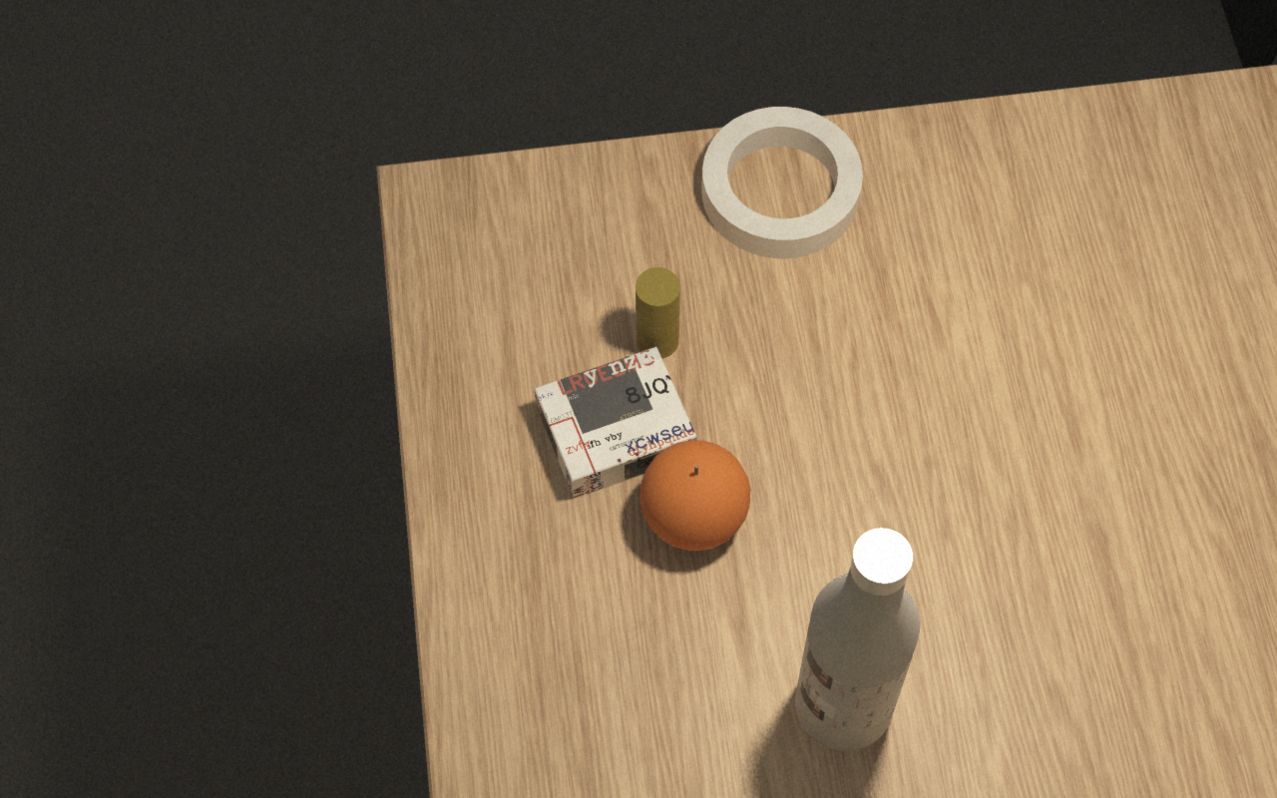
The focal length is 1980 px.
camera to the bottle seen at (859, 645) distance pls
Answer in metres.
1.1 m.
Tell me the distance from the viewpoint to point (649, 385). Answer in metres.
Estimated at 1.3 m.
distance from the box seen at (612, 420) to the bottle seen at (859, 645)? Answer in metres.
approx 0.3 m
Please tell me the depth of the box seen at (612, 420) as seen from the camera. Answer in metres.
1.3 m from the camera.
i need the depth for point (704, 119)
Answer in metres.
It's roughly 2.4 m from the lens.
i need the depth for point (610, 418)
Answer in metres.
Close to 1.3 m.
